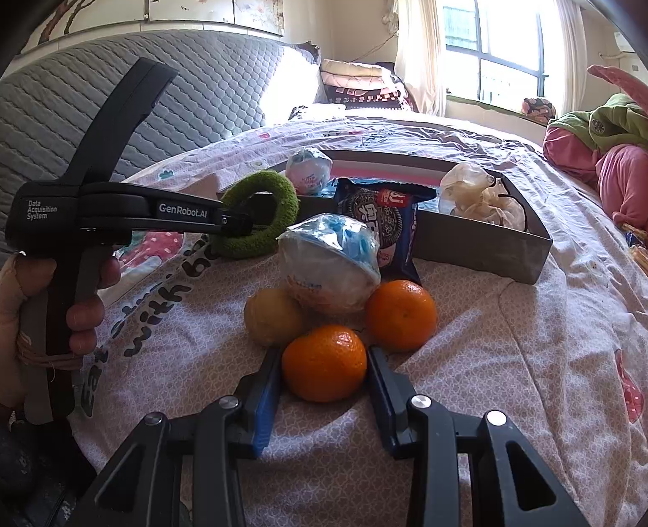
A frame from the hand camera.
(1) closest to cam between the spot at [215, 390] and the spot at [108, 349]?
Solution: spot at [215, 390]
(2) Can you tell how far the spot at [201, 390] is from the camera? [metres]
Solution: 0.11
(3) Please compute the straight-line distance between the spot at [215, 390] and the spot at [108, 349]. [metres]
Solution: 0.10
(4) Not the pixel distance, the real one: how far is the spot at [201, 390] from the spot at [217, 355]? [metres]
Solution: 0.02
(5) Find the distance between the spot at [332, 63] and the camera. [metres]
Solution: 1.55
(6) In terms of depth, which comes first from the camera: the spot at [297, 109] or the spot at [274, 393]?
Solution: spot at [274, 393]
